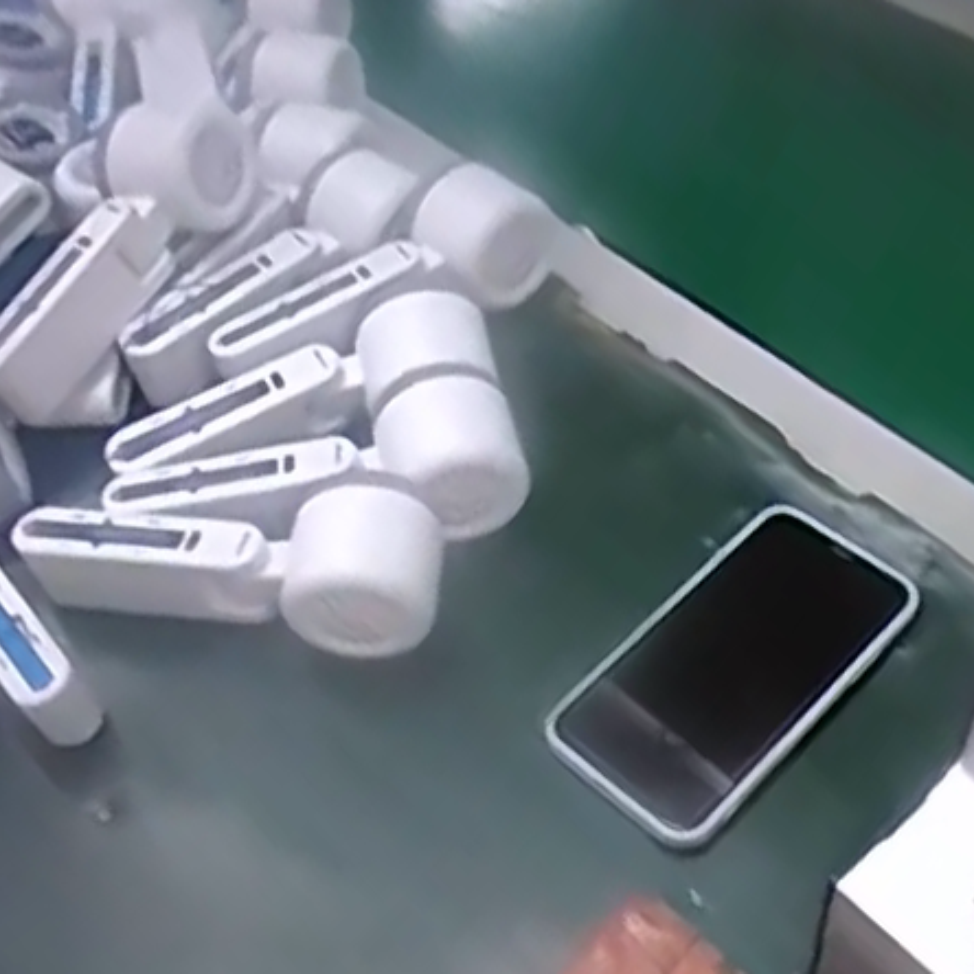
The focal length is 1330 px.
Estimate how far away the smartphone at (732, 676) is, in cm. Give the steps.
Edge pixels: (844, 537), (605, 798)
Actual size across the line of sight ≈ 13.4 cm
Size in pixels = √((844 - 605)² + (798 - 537)²) = 354 px
Distance = focal length × actual size / size in pixels = 1330 × 13.4 / 354 = 50.3 cm
